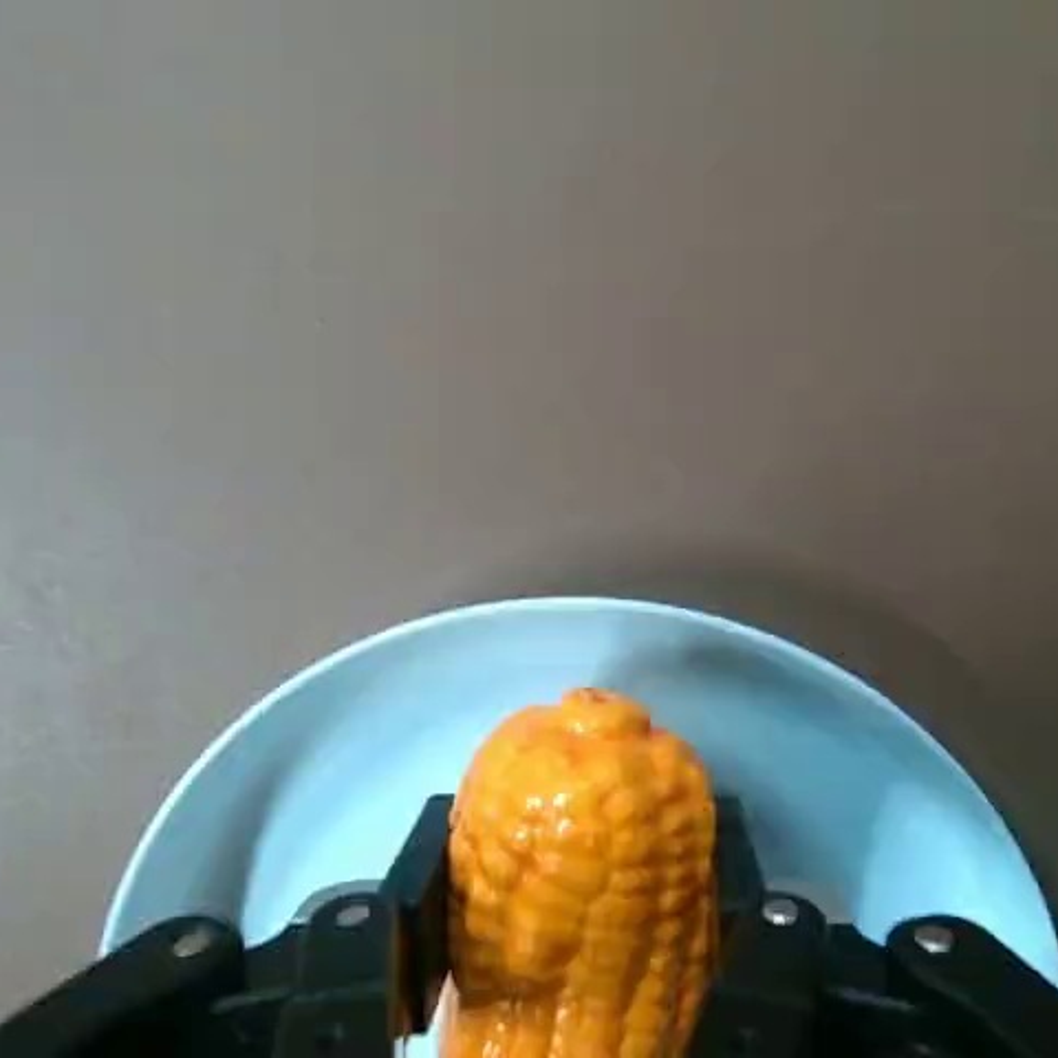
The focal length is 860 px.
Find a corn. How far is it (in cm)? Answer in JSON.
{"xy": [580, 926], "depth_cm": 11.7}
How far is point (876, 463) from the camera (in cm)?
16.5
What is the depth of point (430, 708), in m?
0.167
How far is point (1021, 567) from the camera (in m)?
0.166
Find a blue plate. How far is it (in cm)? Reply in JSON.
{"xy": [869, 825], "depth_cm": 16.6}
